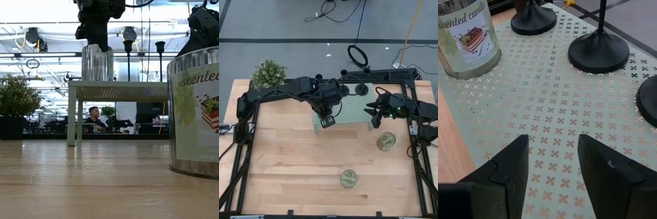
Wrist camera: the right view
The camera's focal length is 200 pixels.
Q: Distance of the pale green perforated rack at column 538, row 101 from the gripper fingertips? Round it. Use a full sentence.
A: The Euclidean distance from the gripper fingertips to the pale green perforated rack at column 538, row 101 is 11 cm.
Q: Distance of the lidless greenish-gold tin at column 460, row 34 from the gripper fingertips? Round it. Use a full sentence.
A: The Euclidean distance from the gripper fingertips to the lidless greenish-gold tin at column 460, row 34 is 15 cm.
